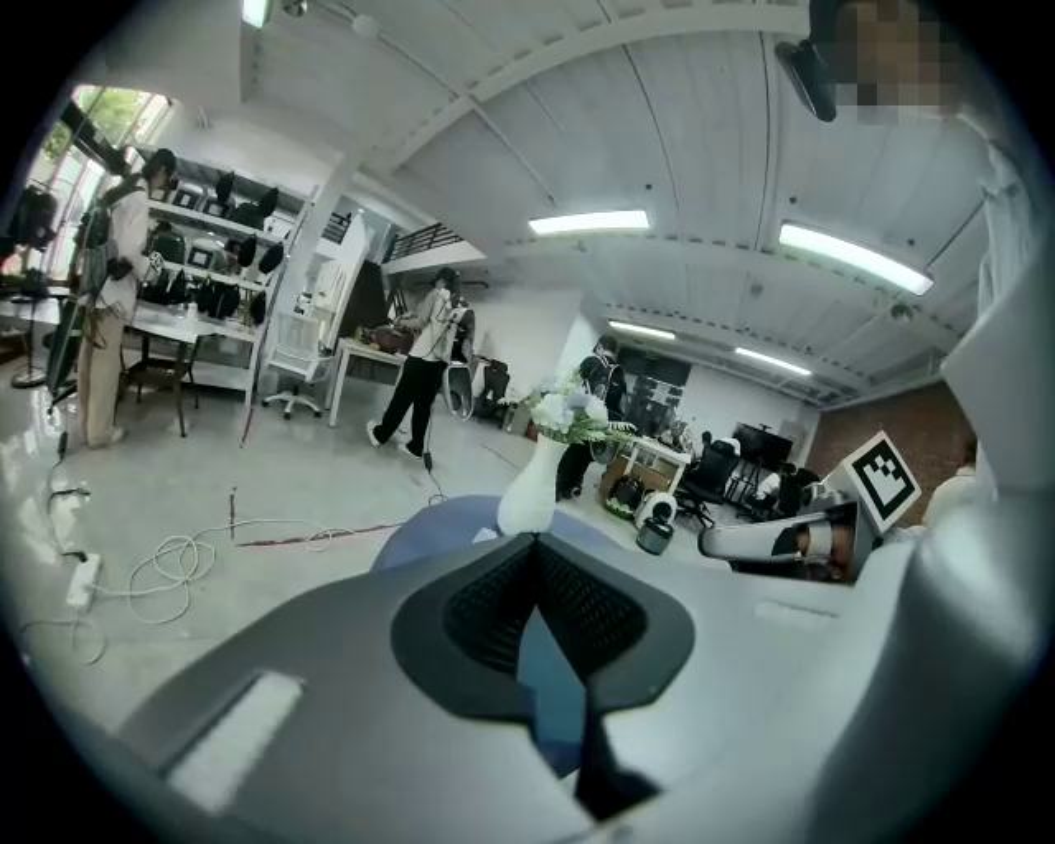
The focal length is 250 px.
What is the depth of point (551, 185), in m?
1.872
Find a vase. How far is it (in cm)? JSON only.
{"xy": [528, 493], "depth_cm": 41.4}
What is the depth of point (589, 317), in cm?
420.5
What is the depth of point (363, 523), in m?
1.053
